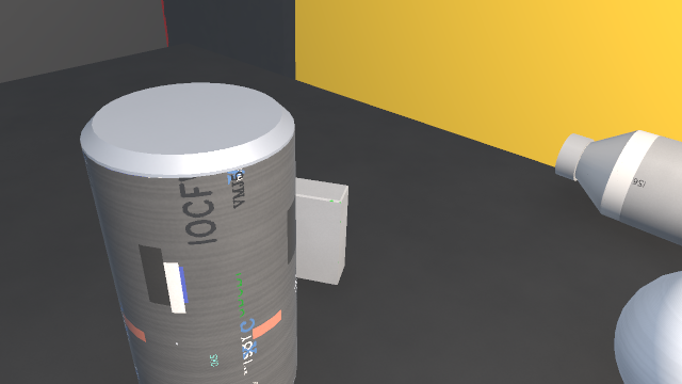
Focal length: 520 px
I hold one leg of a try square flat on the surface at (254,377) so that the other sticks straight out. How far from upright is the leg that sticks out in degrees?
Approximately 90 deg.
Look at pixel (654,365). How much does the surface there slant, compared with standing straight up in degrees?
Approximately 13 deg.
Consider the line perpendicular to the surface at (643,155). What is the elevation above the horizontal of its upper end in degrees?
Approximately 53 deg.
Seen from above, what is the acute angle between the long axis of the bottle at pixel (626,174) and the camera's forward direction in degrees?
Approximately 48 deg.
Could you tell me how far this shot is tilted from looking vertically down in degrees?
Approximately 59 deg.
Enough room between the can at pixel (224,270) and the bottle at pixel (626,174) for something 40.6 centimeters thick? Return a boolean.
False
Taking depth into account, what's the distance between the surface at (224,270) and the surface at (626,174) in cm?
Approximately 26.0 centimeters.
